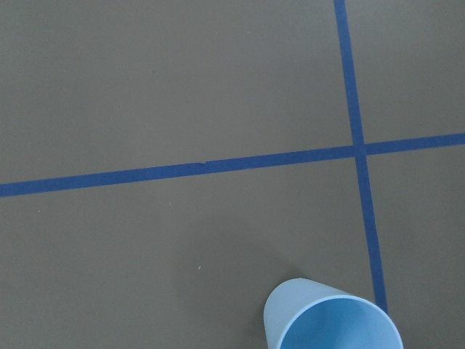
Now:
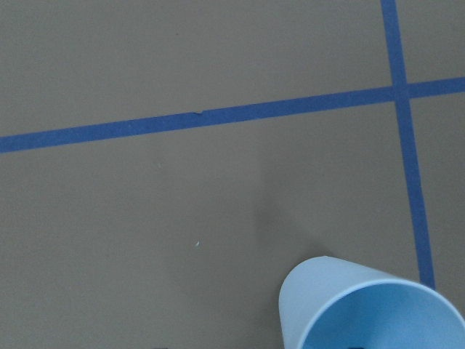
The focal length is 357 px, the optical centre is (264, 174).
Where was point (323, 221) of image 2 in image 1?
[299, 250]
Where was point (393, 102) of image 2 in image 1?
[353, 158]
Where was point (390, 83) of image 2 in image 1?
[351, 143]
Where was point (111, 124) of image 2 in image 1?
[133, 171]
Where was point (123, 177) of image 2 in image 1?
[141, 213]
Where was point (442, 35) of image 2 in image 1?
[391, 107]
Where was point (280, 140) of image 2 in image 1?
[266, 186]
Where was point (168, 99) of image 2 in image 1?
[179, 152]
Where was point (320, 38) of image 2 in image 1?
[298, 107]
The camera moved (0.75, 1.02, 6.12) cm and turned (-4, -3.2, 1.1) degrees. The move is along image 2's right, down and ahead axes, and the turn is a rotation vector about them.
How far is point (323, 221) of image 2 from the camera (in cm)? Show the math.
In image 1: (299, 250)
Lens distortion: small
With the camera's turn undone = (299, 250) rotated by (4, 3.2, -1.1) degrees = (320, 224)
Parallax in x = 320 - 323 = -3 px, too small to triangulate
Estimated depth ~ 22.2 cm
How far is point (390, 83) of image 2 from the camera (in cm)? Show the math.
In image 1: (351, 143)
Lens distortion: small
With the camera's turn undone = (351, 143) rotated by (4, 3.2, -1.1) degrees = (372, 115)
Parallax in y = 115 - 83 = 32 px
Pixels from centre = 115 - 174 = -59 px
Depth = (focal length * move down - pixels from centre * move ahead) / parallax = (357 * 1.02 - (-59) * 6.12) / 32 = (364.14 - (-361.08)) / 32 = 725.22 / 32 = 22.7 cm
